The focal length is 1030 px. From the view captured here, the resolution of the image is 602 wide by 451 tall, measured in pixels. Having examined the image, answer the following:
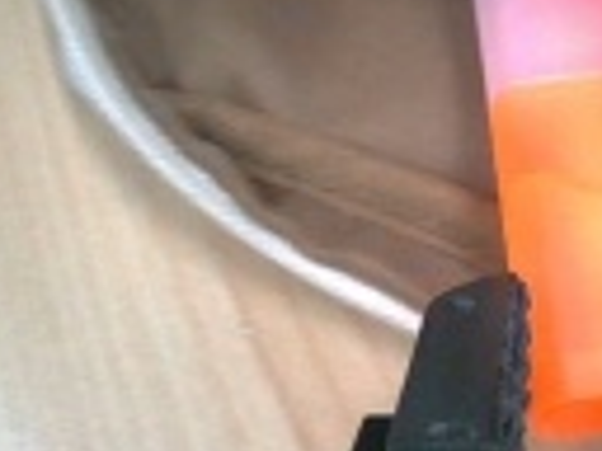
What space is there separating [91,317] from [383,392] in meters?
0.04

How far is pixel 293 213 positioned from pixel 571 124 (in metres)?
0.04

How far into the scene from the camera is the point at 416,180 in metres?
0.13

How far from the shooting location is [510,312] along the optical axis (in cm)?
8.8

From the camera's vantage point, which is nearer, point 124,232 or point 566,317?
point 566,317

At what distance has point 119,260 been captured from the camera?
149 mm

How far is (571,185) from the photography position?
0.311ft

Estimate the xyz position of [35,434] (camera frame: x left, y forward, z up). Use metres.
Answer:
(0.032, 0.139, -0.027)

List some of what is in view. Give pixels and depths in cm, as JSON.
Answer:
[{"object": "orange highlighter", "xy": [571, 91], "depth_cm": 9.9}, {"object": "case", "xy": [312, 68], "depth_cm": 14.4}]

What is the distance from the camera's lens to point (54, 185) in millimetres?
157

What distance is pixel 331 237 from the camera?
13.0 cm

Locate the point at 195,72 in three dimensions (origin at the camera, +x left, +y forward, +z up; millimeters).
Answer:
(13, 148, 20)

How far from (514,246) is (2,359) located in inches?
3.05

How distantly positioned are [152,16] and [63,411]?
55 mm

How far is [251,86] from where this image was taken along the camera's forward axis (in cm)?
14.5

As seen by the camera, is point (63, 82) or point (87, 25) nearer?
point (87, 25)

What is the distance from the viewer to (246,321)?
0.14 metres
